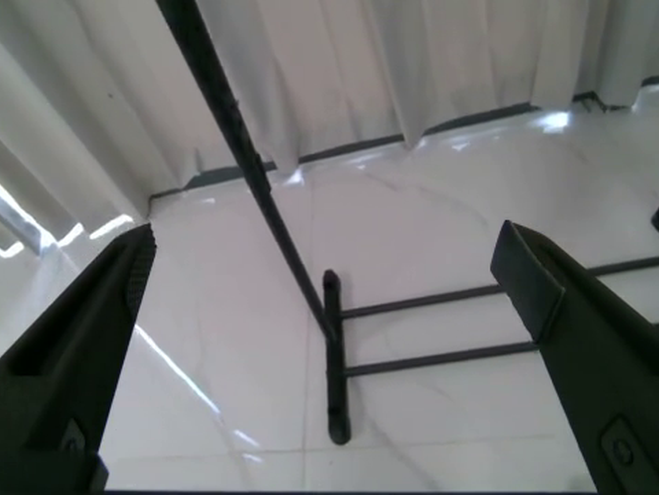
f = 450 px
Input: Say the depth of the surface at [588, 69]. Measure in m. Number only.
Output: 1.23
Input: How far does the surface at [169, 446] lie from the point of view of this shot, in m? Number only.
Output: 0.89
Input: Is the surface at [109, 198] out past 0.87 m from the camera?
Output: Yes.
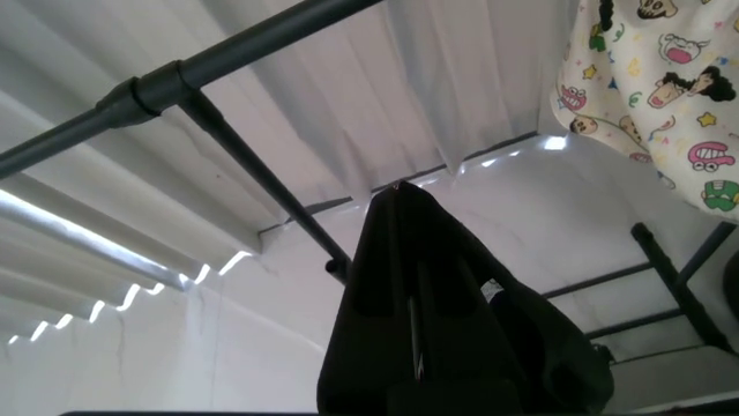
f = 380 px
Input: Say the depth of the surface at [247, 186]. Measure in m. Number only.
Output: 1.45
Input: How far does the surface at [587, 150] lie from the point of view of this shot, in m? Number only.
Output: 1.32
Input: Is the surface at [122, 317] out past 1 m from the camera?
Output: Yes.
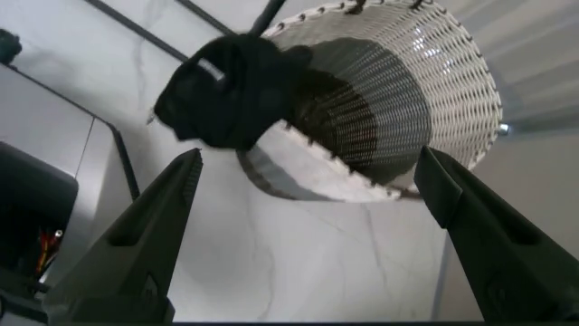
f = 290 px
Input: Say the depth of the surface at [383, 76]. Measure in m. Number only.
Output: 0.70
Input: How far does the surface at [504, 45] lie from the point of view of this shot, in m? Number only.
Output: 1.05
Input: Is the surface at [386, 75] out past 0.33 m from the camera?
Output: Yes.
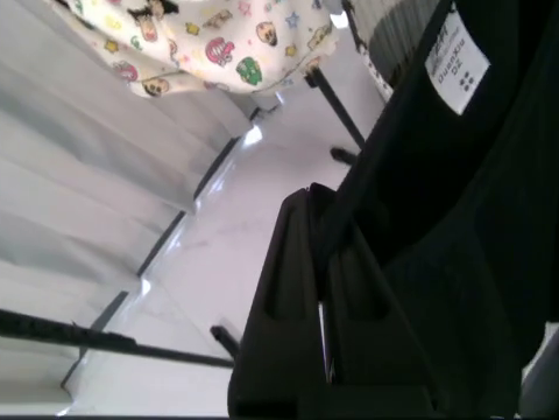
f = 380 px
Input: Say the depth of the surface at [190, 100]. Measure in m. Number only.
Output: 1.42
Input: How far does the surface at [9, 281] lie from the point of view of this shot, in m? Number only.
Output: 1.23
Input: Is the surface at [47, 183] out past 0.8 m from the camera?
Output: Yes.
